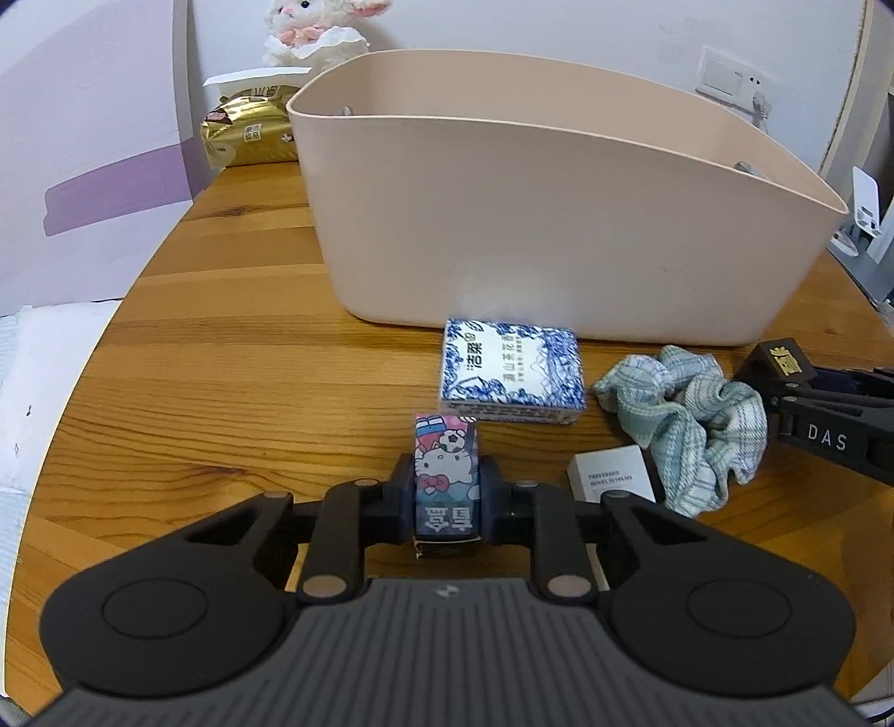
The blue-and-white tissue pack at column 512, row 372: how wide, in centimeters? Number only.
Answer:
6.3
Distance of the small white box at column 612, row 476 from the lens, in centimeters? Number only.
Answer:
15.5
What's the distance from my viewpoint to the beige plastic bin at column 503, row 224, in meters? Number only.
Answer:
0.157
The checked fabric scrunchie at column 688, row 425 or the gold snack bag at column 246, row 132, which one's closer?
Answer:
checked fabric scrunchie
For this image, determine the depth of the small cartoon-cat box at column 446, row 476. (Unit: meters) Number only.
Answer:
0.133
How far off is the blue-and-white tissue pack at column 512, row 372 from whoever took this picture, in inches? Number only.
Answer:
7.0
